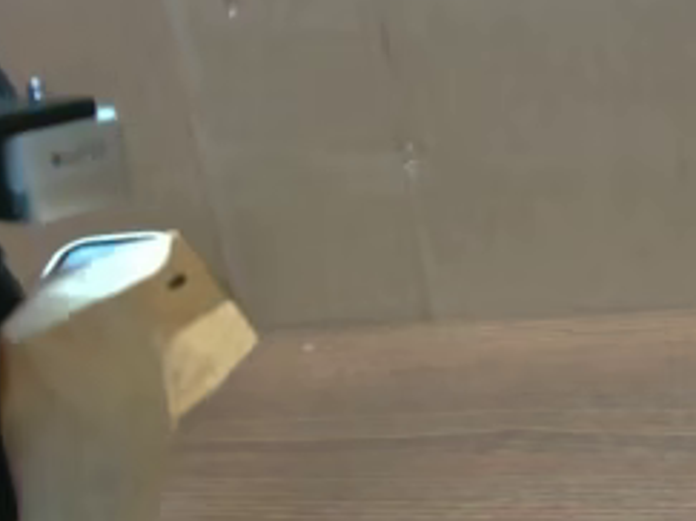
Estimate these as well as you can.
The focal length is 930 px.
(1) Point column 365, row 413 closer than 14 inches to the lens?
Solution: No
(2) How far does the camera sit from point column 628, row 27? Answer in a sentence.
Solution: Point column 628, row 27 has a depth from the camera of 21.6 inches.
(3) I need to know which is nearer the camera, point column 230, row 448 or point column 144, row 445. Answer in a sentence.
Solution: From the camera's viewpoint, the closer of point column 230, row 448 and point column 144, row 445 is point column 144, row 445.
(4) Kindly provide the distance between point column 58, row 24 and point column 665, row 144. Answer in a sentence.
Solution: A string stretched from point column 58, row 24 to point column 665, row 144 would measure 16.1 inches.
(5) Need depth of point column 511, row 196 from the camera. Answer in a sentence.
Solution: The range from the camera to point column 511, row 196 is 23.9 inches.
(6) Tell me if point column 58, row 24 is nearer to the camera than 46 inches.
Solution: Yes
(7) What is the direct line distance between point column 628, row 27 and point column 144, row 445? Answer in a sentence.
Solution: The Euclidean distance from point column 628, row 27 to point column 144, row 445 measures 15.5 inches.
